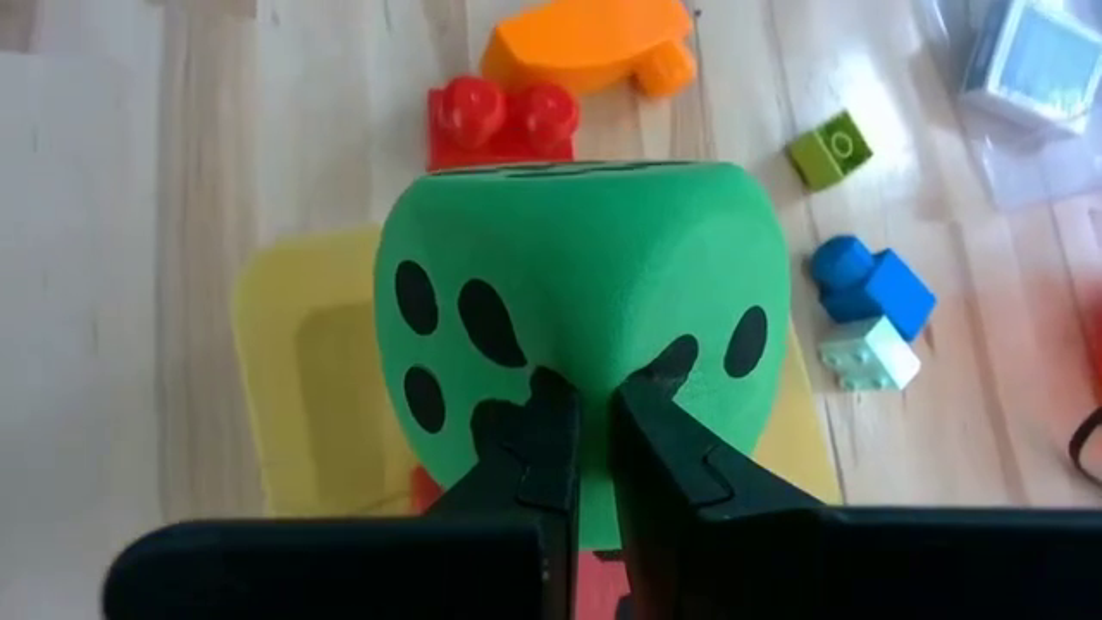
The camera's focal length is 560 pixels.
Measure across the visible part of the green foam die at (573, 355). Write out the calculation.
Real span ≈ 9.7 cm
Edge pixels: (381, 355), (784, 355)
Apparent span = 784 − 381 = 403 px
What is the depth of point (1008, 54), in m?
0.354
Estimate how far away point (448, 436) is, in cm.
12.5
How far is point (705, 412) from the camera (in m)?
0.118
